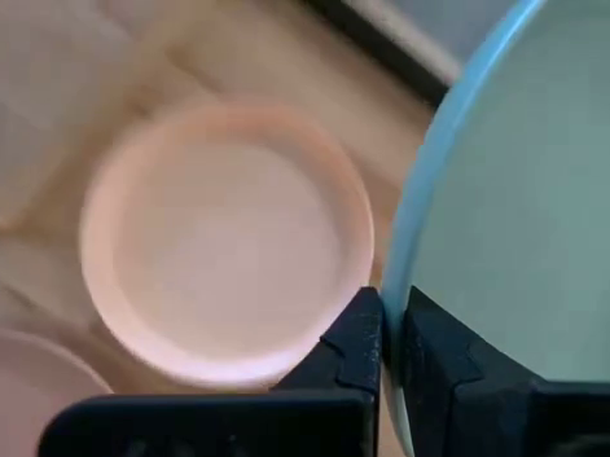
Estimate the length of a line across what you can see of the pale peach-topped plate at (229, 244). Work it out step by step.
Physical size ≈ 19.9 cm
Edge pixels: (127, 346), (317, 127)
Size in the image = √((317 - 127)² + (346 - 127)²) = 290 px
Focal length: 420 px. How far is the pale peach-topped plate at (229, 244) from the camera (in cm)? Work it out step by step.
Depth = focal length × physical size / size in the image = 420 × 19.9 / 290 = 28.8 cm
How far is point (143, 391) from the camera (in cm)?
27.8
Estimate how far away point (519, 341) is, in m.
0.139
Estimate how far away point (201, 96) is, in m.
0.303
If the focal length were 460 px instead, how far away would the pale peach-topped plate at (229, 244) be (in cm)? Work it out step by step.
Depth = focal length × physical size / size in the image = 460 × 19.9 / 290 = 31.6 cm
